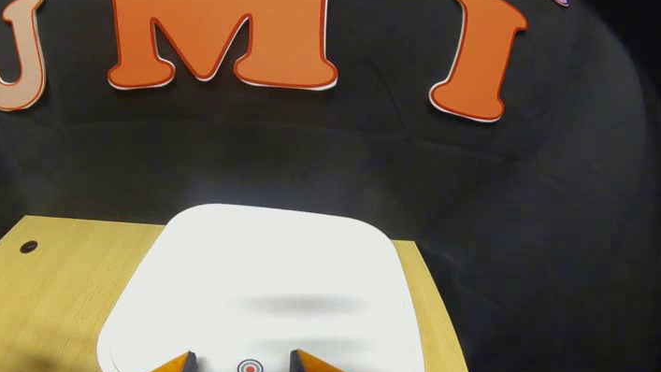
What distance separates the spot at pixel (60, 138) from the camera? I'd say 0.39 m.
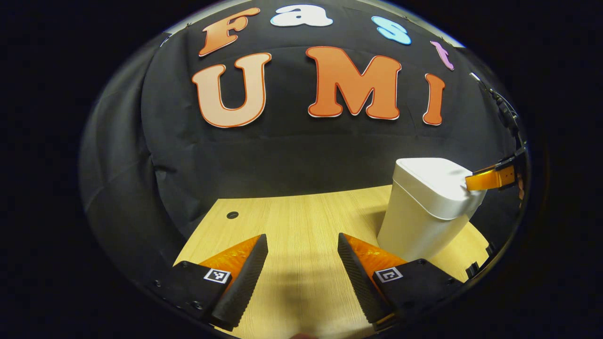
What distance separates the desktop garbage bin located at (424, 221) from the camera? I'd say 0.19 m.
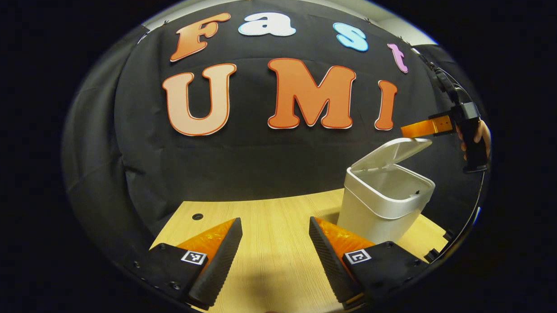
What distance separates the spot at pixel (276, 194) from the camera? I'd say 0.66 m.
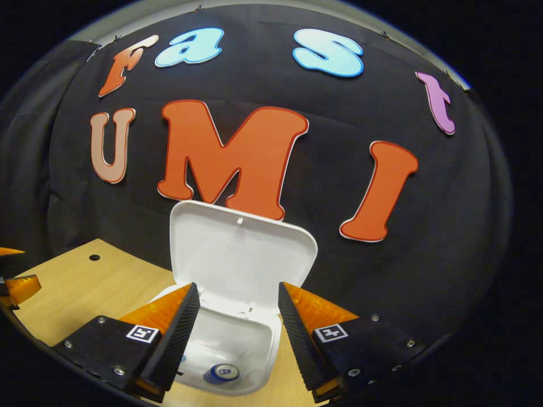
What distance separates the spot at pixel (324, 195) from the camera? I'd say 0.41 m.
